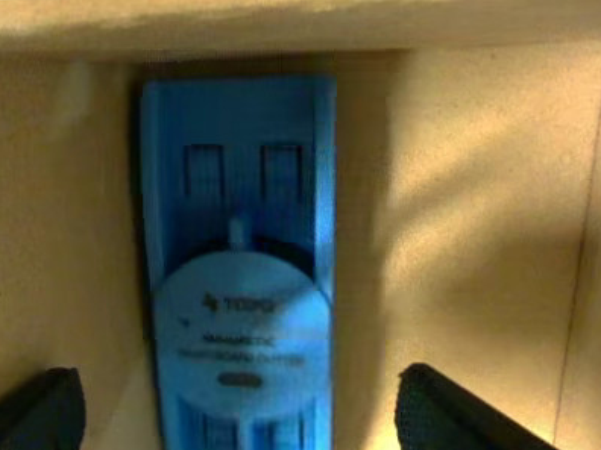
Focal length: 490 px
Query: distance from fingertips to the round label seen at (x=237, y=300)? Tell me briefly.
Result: Estimated at 5 cm.
